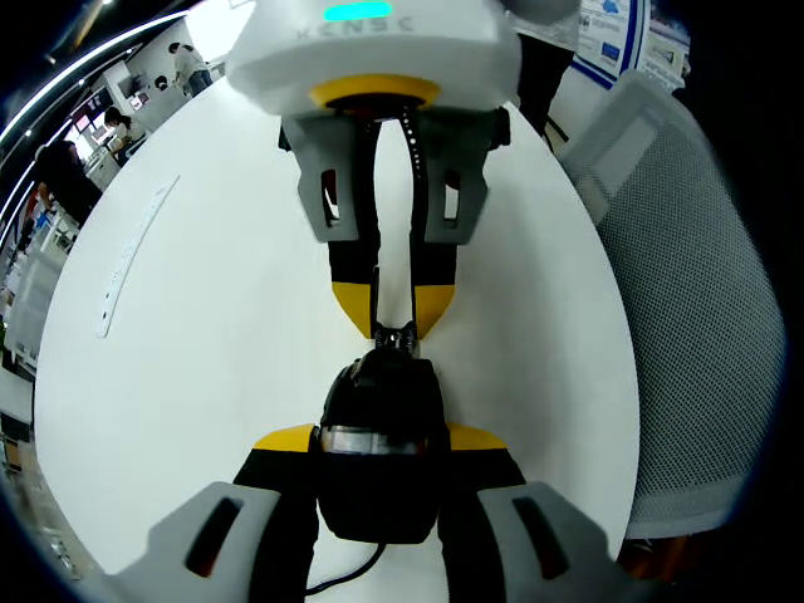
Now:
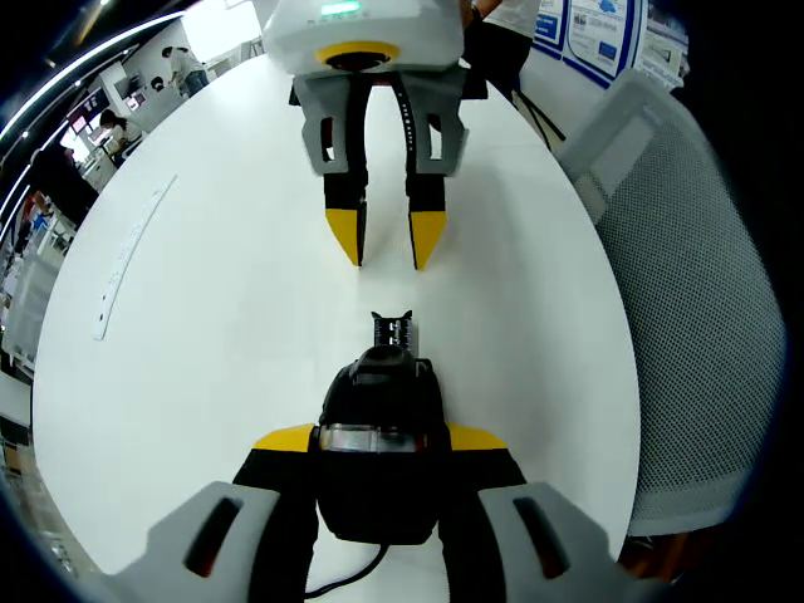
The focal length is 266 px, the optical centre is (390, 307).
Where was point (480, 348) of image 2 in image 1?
[481, 350]
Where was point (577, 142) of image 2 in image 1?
[579, 143]
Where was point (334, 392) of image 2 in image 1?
[335, 394]
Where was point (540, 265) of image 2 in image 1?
[541, 267]
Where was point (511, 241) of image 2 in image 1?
[513, 244]
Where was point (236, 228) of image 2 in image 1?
[239, 229]
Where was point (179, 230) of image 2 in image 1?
[181, 232]
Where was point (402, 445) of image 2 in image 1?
[403, 447]
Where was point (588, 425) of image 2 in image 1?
[588, 427]
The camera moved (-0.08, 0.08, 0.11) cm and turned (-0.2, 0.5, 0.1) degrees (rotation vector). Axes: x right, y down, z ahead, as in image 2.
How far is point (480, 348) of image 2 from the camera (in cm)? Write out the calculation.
Same point in image 1: (481, 350)
Lens distortion: small
With the camera's turn undone = (481, 350) rotated by (0.2, -0.5, -0.1) degrees = (478, 349)
Disparity in x = 478 - 480 = -2 px, too small to triangulate
Depth by eye ≈ 16.5 cm
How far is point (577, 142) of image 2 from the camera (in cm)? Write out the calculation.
Same point in image 1: (579, 143)
Lens distortion: too large to triangulate
Depth by eye ≈ 21.7 cm
